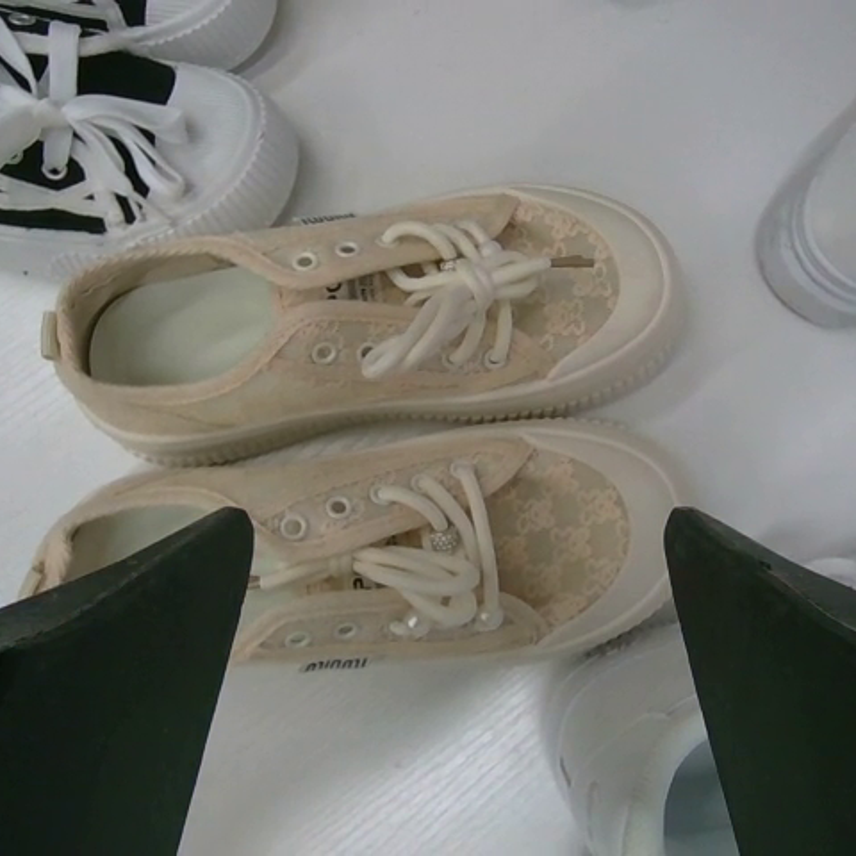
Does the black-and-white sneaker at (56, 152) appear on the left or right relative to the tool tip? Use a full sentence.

In the photo, the black-and-white sneaker at (56, 152) is found to the left of the gripper.

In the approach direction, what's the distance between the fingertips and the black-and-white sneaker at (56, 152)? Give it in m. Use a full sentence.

The fingertips would come level with the black-and-white sneaker at (56, 152) after a forward move of 0.174 metres.

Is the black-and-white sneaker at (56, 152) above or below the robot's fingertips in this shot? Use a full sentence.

The black-and-white sneaker at (56, 152) appears above the robot's fingertips in the shot.

